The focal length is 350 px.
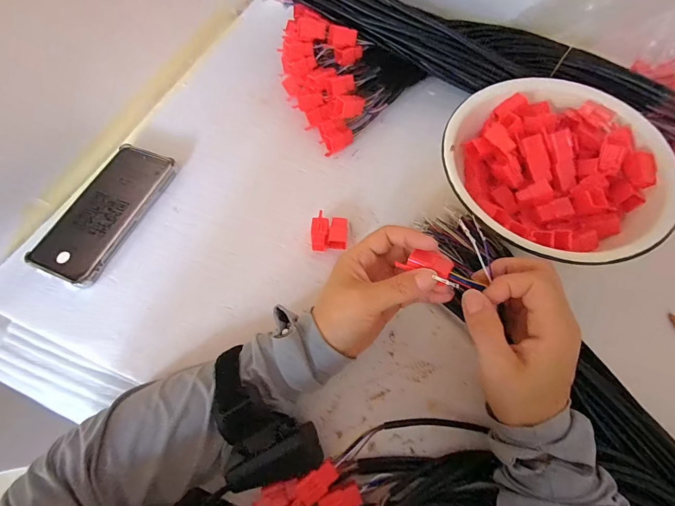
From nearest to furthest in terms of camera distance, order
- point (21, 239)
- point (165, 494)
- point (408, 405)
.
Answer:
point (165, 494)
point (408, 405)
point (21, 239)

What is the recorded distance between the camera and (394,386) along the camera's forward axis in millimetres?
303

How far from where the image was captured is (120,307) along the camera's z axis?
1.093 feet

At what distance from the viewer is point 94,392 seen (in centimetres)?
31.1

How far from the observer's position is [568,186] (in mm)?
350

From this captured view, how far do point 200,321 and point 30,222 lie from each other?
230 millimetres

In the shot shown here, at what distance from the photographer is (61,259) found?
1.143 feet

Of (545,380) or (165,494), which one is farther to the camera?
(165,494)

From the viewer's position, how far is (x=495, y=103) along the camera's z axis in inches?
14.89

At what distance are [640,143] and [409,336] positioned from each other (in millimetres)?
305

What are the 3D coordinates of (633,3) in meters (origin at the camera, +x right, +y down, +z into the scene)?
(0.342, -0.288, 0.399)

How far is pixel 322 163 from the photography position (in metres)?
0.413

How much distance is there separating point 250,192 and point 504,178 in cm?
27.2

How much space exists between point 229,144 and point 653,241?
0.437 m

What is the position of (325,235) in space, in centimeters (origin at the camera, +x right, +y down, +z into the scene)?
(-1.2, -1.8, 34.9)

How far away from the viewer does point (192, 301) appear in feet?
1.110

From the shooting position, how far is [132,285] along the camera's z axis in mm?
345

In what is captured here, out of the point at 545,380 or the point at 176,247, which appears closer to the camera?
the point at 545,380

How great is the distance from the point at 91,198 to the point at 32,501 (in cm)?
28.1

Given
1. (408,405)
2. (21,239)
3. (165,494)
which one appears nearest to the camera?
(165,494)

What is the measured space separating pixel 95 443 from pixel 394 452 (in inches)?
8.71

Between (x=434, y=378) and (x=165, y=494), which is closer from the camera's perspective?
(x=165, y=494)

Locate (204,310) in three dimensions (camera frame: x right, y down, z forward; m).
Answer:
(-0.129, 0.056, 0.335)
